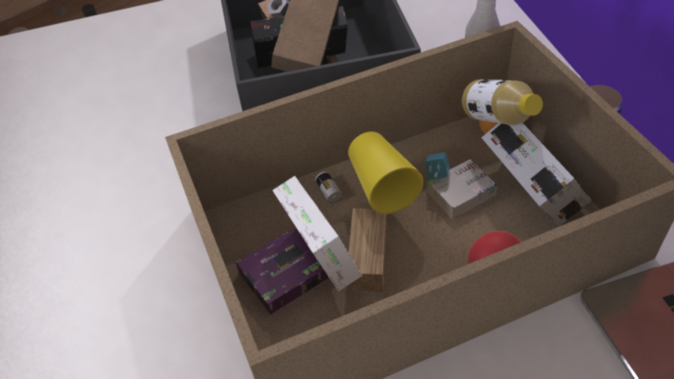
closer one? the box seen at (537, 171) / the spot at (499, 74)

the box seen at (537, 171)

Give the 3D distance separating the spot at (380, 256) and the spot at (245, 29). (in cm)

approx. 69 cm

I'm trying to figure out if the spot at (666, 147) or the spot at (441, 164) is closer to the camera. Which?

the spot at (441, 164)

How far apart are the bottle seen at (500, 101) and the box seen at (537, 171) in real space, point to point, in cm?

approx. 12 cm

Who's closer to the camera, the bottle seen at (500, 101) or the spot at (245, 29)?

the bottle seen at (500, 101)

